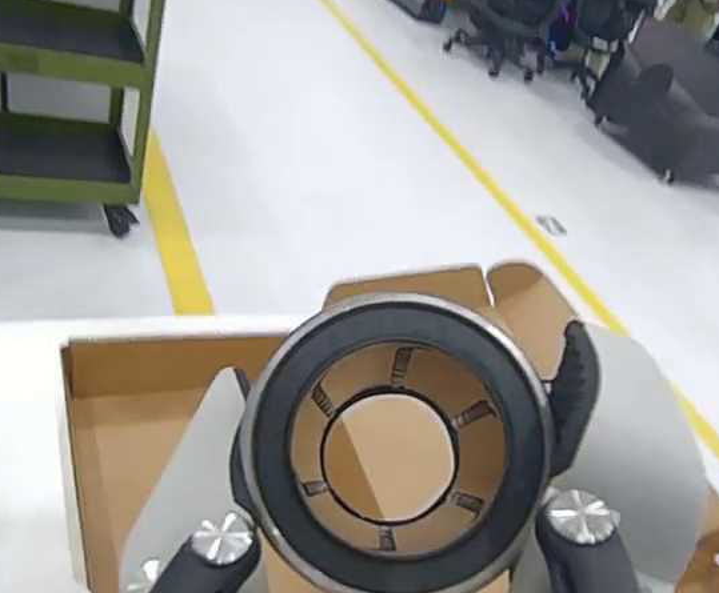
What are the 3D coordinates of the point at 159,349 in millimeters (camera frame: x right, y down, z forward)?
(-179, 46, 563)

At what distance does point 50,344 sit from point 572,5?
391.8 cm

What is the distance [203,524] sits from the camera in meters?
0.09

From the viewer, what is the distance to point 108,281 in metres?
1.54

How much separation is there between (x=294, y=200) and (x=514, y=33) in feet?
7.21

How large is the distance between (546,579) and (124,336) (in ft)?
1.70

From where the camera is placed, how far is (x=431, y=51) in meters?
3.69

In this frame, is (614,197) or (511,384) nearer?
(511,384)

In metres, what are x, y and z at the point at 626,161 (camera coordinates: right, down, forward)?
(1.357, -0.701, 3.324)

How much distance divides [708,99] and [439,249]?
184.7cm

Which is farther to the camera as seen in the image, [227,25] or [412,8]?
[412,8]

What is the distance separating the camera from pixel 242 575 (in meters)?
0.08

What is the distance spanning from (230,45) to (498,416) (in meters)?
3.00

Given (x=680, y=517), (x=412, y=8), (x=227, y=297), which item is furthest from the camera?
(x=412, y=8)

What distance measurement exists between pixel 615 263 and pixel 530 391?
8.320 feet

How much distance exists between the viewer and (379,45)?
344.3 centimetres

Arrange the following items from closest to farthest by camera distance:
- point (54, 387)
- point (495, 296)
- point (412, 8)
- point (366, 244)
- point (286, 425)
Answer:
point (286, 425), point (54, 387), point (495, 296), point (366, 244), point (412, 8)

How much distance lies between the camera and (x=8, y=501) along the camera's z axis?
47.8 cm

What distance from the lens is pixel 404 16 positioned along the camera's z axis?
13.210 feet

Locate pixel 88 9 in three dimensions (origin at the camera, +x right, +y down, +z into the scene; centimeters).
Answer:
(-66.9, -70.1, 163.8)

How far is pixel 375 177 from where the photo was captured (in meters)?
2.34

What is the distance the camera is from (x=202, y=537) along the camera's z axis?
0.09m
